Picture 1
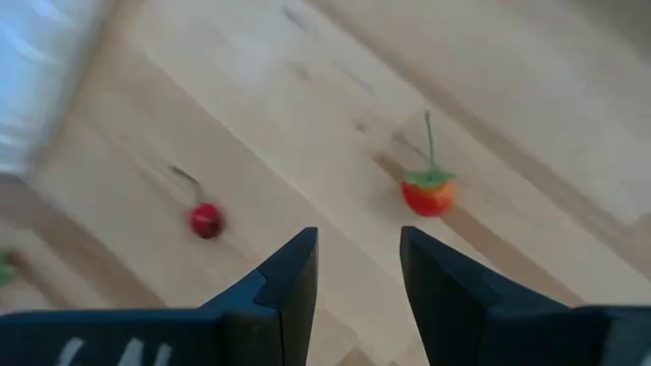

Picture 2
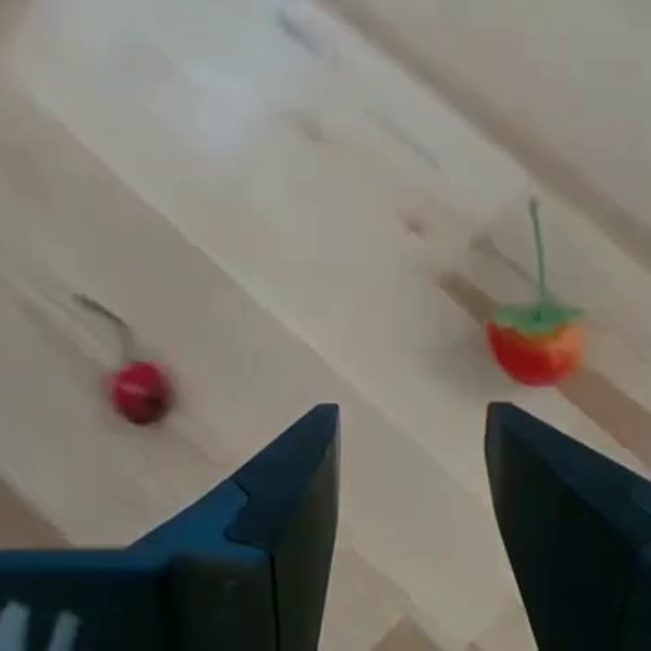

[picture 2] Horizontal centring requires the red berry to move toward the right.
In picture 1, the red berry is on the left.
